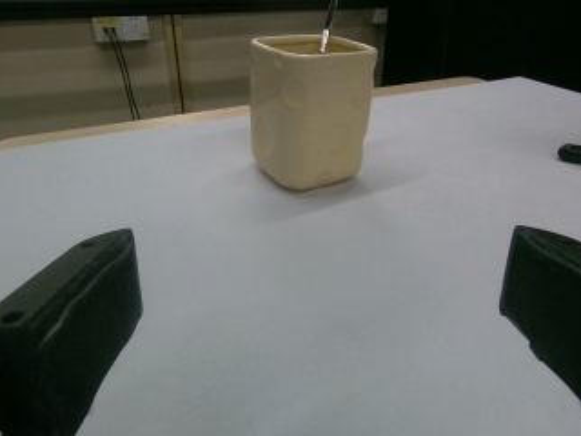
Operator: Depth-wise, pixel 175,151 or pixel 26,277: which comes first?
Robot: Of pixel 175,151 and pixel 26,277, the lower depth value goes to pixel 26,277.
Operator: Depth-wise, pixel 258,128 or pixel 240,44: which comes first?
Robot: Of pixel 258,128 and pixel 240,44, the lower depth value goes to pixel 258,128.
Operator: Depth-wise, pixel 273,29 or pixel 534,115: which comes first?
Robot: Of pixel 273,29 and pixel 534,115, the lower depth value goes to pixel 534,115.
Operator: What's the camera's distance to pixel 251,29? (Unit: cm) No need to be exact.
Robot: The image puts pixel 251,29 at a depth of 152cm.
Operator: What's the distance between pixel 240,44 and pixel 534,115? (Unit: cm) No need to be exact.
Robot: Between pixel 240,44 and pixel 534,115, the distance is 126cm.
